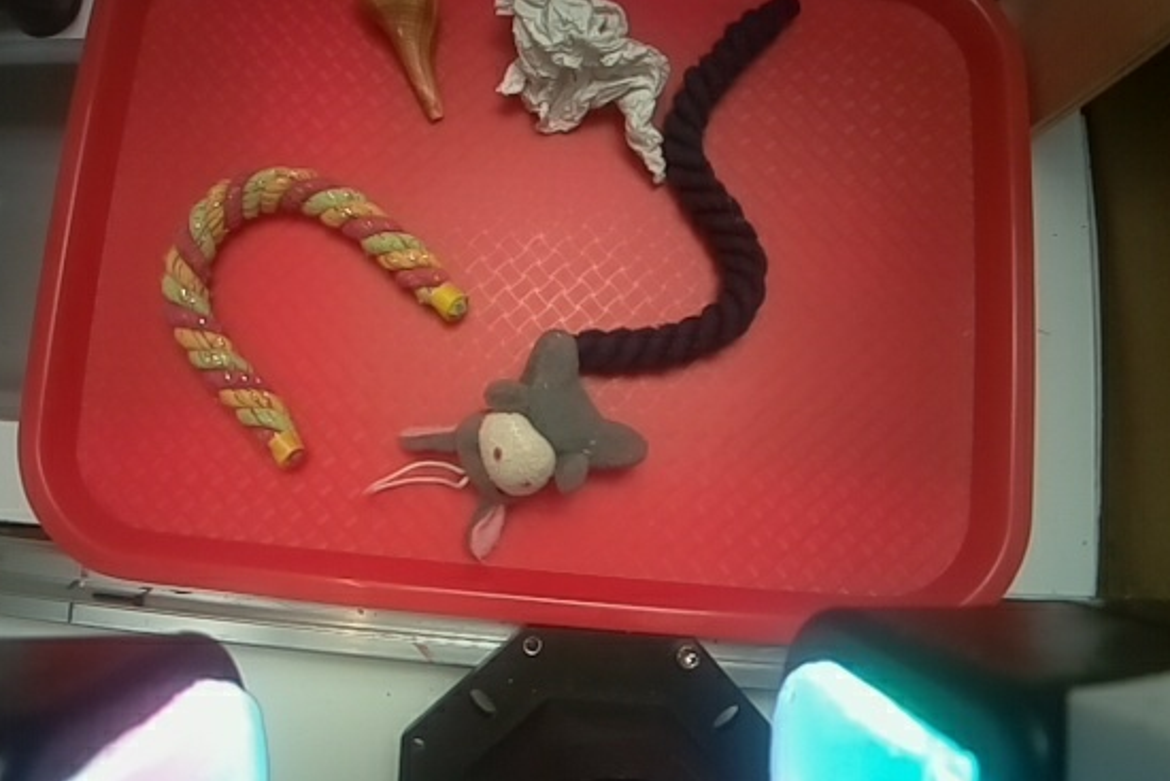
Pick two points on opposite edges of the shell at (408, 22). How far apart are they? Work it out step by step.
True span ~ 2.1 cm
Endpoints: (386, 35), (434, 8)
Span in pixels = sqrt((434 - 386)**2 + (35 - 8)**2) = 55 px
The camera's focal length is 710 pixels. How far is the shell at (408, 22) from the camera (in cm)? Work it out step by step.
Distance from the camera = focal length * true span / span in pixels = 710 * 2.1 / 55 = 27.1 cm
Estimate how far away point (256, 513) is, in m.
0.259
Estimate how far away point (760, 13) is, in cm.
26.7
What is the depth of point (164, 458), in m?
0.262
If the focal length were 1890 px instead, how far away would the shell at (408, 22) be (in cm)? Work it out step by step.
Distance from the camera = focal length * true span / span in pixels = 1890 * 2.1 / 55 = 72.2 cm
